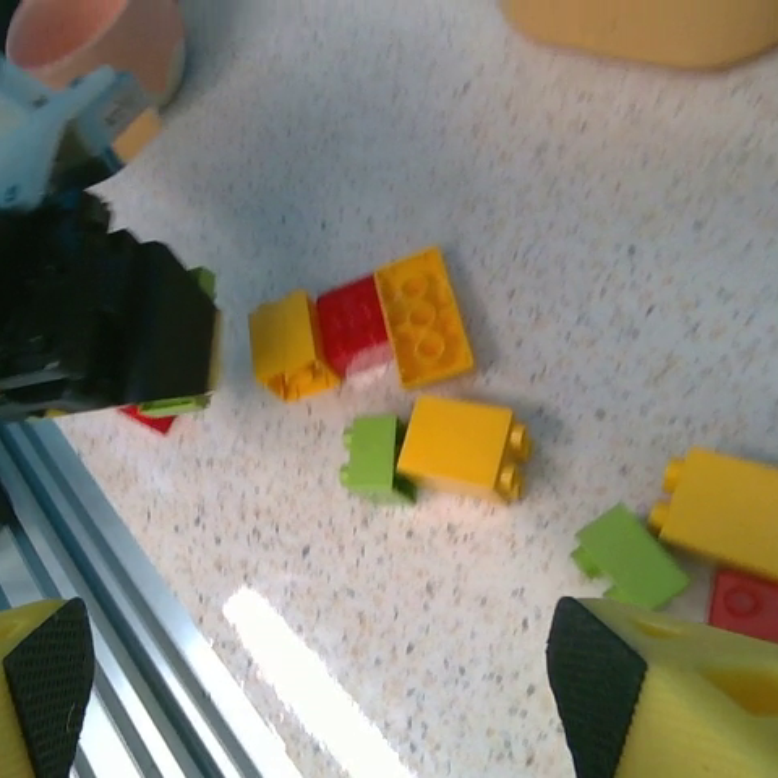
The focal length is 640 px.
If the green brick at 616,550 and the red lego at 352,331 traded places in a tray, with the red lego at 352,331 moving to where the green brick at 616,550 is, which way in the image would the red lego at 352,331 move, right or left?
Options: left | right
right
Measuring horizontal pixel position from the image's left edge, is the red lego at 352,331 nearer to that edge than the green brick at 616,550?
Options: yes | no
yes
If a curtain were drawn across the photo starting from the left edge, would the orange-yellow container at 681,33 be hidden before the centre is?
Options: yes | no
no
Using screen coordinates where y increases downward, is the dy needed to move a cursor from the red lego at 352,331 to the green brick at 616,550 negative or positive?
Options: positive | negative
positive
